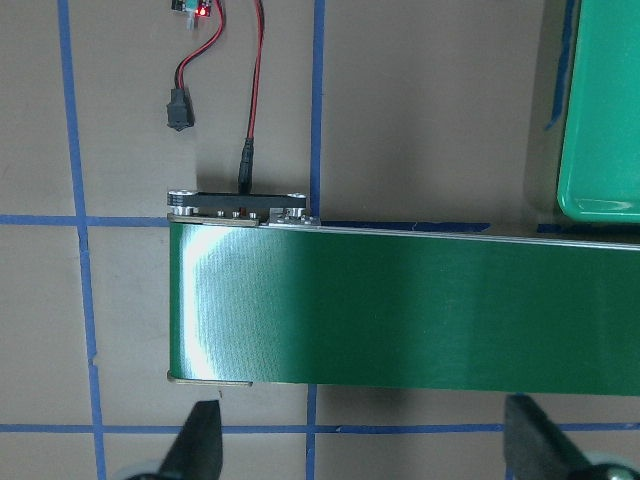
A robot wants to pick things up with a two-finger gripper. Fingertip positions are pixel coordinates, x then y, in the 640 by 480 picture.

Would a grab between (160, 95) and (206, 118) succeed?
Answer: Yes

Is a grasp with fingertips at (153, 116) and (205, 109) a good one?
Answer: Yes

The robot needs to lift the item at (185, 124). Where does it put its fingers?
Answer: [[159, 112], [200, 106]]

